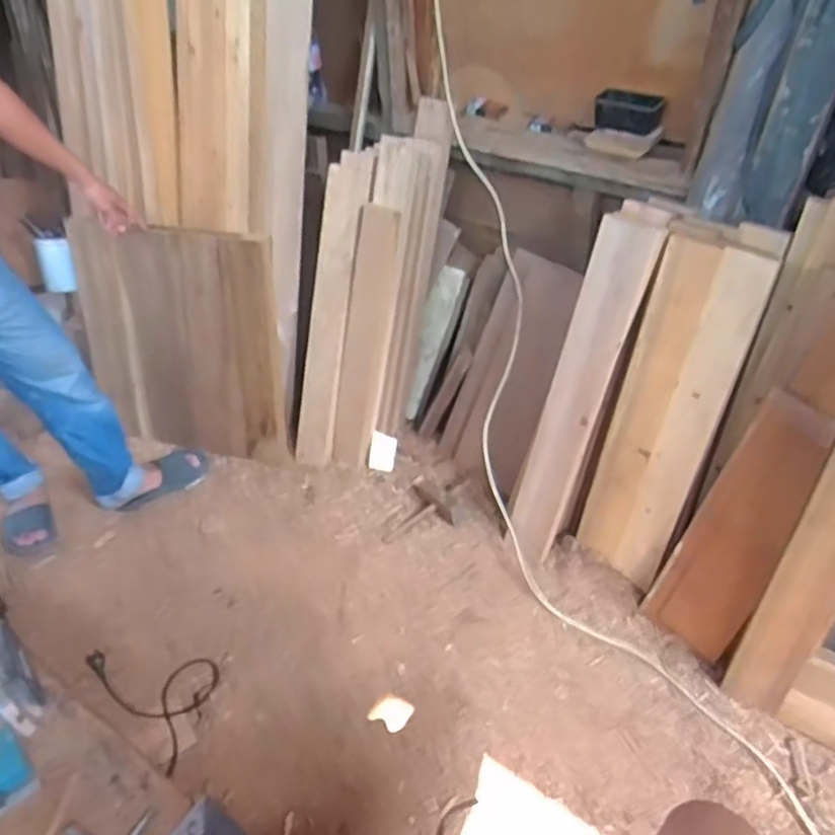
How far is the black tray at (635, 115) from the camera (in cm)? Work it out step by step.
Edge pixels: (594, 106), (662, 117)
True span ≈ 15.5 cm
Span in the image = √((662 − 594)² + (117 − 106)²) = 69 px
Focal length ≈ 690 px
Depth = focal length × true span / span in the image = 690 × 15.5 / 69 = 155.0 cm
